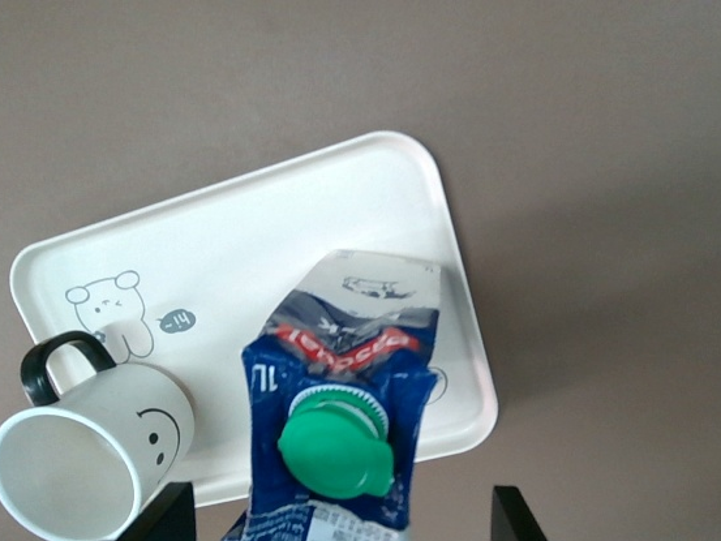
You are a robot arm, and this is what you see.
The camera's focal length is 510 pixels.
Q: robot gripper, reach the tray at [188, 273]: which vertical image direction?
A: up
Q: Is advancing the gripper 9 centimeters enough to take its fingertips past the bear drawing?
A: no
Q: moving the gripper 8.4 centimeters forward: do the fingertips end up past the tray at [188, 273]?
A: no
Q: Which direction, right or left, would a robot push the cup to get it to the tray at [188, 273]?
A: right
Q: Tell me: which way should the gripper move sideways to line up with the bear drawing, left or right?
A: left
